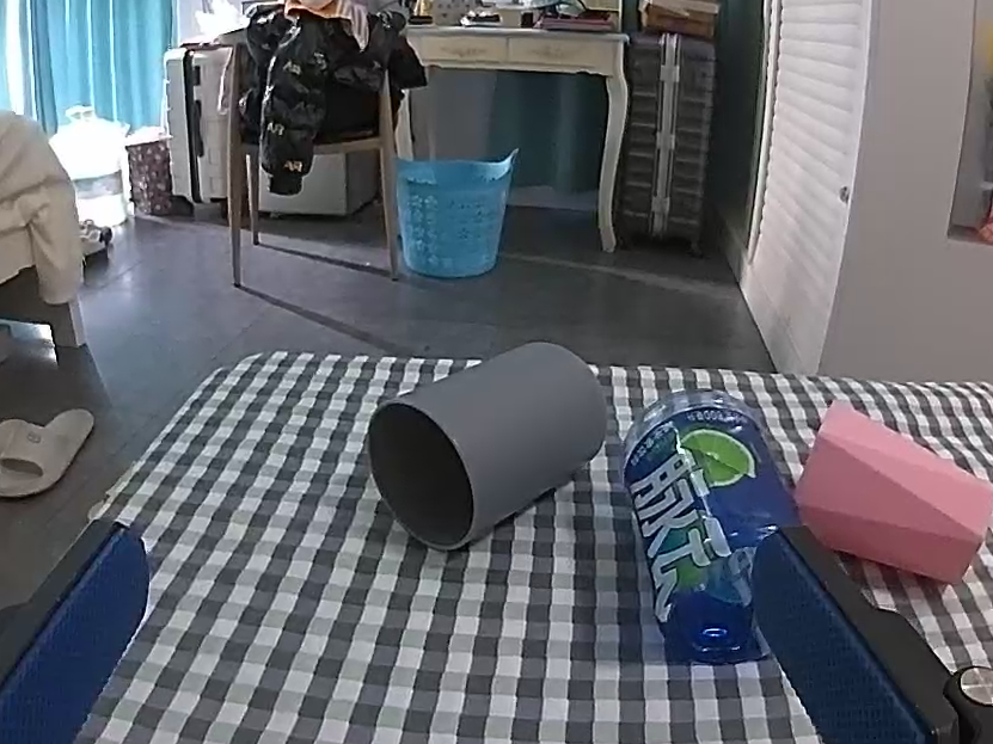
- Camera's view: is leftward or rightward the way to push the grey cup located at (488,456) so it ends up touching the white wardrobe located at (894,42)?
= rightward
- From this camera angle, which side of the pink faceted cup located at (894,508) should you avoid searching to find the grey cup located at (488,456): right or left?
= right
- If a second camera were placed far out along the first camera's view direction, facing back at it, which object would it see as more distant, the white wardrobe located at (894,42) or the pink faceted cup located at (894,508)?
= the pink faceted cup
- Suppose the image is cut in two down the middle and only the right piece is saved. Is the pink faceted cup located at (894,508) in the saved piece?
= yes
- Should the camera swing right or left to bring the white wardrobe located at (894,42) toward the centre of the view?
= right
